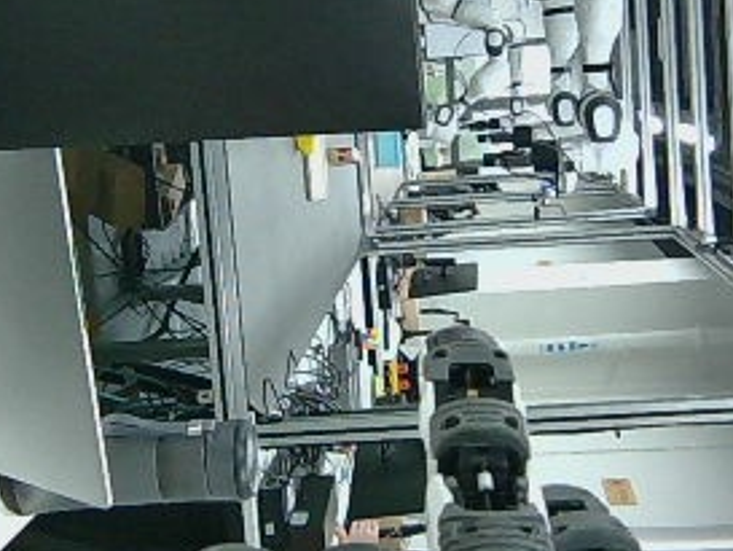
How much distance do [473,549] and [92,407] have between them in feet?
2.17

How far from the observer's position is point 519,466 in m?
0.22

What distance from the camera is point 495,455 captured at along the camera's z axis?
219mm

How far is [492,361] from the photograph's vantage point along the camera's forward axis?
0.810 ft

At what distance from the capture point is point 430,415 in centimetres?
23.9

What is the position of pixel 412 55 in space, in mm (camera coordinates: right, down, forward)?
(25, -120, 673)

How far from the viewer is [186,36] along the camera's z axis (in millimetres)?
684

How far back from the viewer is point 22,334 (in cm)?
83.1

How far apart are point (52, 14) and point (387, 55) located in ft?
0.62

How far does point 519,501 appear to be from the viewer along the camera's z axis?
0.707 ft

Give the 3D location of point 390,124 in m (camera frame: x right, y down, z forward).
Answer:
(0.014, -0.085, 0.700)

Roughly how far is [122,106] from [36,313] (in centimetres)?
17.7

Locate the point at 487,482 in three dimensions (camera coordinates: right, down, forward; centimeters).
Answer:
(2.1, 3.6, 21.8)

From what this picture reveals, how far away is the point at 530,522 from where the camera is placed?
20.3 cm

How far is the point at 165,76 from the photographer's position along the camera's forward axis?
2.297 feet
